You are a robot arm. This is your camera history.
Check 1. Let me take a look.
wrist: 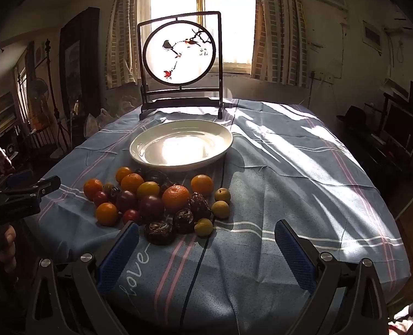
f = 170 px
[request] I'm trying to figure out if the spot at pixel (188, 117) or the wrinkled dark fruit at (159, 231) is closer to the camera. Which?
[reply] the wrinkled dark fruit at (159, 231)
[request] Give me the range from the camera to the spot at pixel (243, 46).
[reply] 42.8in
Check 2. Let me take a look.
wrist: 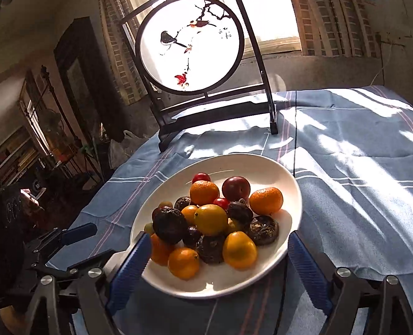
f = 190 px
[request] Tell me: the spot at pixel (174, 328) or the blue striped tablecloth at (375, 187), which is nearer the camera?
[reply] the spot at pixel (174, 328)
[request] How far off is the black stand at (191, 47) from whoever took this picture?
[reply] 17.6in
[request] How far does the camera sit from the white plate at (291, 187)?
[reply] 9.5in
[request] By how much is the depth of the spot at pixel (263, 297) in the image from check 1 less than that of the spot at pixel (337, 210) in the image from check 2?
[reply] 2.7in
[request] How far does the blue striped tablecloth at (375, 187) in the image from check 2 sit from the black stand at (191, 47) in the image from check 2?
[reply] 20.5in
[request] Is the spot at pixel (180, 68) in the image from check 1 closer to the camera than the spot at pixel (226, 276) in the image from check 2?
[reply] no
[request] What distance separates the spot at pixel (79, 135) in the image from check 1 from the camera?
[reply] 59.7in
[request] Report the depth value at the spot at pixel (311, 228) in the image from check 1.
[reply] 8.3in
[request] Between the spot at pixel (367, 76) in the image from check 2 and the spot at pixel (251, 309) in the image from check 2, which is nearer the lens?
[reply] the spot at pixel (251, 309) in the image from check 2
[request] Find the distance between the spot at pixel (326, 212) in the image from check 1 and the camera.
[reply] 9.3in
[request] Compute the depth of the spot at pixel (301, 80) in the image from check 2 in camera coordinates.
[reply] 37.6in
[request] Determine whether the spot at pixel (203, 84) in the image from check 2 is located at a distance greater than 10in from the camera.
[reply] yes
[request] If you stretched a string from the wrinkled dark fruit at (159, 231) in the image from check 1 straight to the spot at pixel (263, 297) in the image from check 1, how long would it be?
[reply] 5.9in
